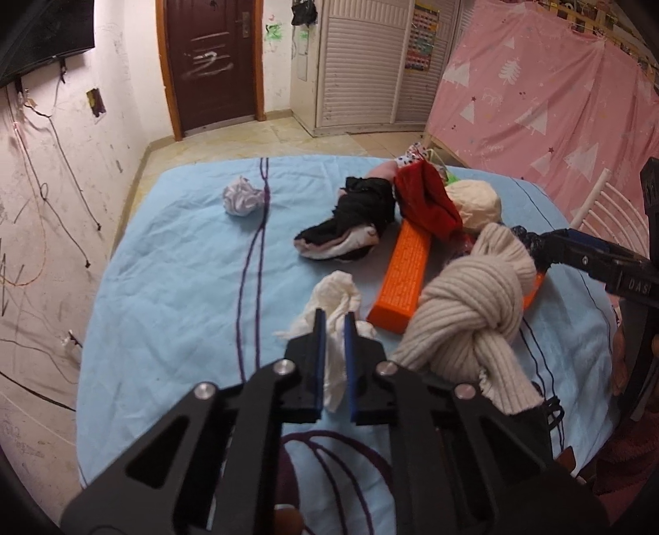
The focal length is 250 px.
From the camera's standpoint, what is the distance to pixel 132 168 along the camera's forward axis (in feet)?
4.422

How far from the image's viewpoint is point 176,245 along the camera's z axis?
0.183 meters

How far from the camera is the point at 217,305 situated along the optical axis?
156mm

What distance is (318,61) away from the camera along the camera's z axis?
1397 mm

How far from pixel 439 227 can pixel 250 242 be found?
142 millimetres

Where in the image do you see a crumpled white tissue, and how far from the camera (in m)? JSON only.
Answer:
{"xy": [336, 305], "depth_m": 0.130}

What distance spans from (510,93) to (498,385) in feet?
5.354

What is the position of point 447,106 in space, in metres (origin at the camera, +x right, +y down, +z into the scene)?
(0.767, -1.039, 1.362)

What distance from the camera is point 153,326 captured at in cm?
13.7

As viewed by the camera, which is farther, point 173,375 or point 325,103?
point 325,103

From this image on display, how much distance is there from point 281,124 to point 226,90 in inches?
25.01

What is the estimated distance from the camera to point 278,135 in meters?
1.910

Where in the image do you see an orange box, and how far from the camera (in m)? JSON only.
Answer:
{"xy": [406, 278], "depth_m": 0.154}

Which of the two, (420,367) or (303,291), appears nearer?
(420,367)

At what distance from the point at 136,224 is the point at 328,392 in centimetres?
22.9

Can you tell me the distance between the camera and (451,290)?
117 mm

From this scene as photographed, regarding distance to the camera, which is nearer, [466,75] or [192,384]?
[192,384]

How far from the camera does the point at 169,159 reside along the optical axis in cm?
164.7

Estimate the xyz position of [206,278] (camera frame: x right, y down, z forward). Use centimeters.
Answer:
(-9.2, 1.3, 16.8)

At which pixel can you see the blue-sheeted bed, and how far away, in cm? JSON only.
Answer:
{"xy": [173, 296], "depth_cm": 15.4}

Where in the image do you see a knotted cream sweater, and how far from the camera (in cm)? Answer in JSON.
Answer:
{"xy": [470, 317], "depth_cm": 10.9}
